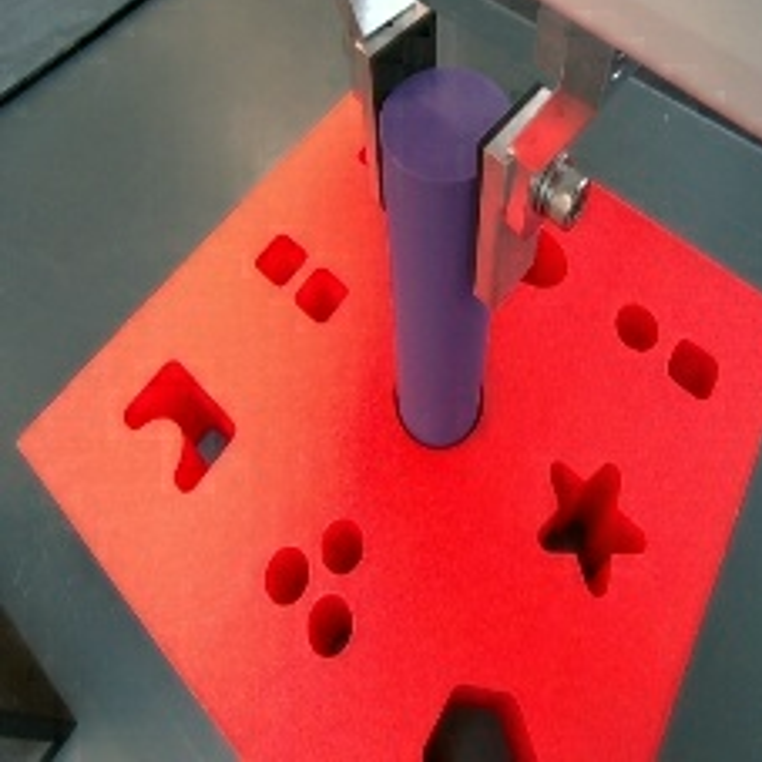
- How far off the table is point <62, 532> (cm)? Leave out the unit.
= 0.0
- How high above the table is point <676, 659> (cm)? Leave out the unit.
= 5.2
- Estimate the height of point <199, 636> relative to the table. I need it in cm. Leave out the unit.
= 5.0
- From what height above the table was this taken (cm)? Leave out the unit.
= 23.5
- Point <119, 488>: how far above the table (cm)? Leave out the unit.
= 4.8
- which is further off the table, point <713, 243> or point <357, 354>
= point <357, 354>
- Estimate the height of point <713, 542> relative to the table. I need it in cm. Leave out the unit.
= 5.2
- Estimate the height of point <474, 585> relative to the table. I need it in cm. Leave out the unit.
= 5.0
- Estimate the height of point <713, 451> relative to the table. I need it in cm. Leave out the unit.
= 5.1
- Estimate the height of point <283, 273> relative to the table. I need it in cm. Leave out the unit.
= 3.2
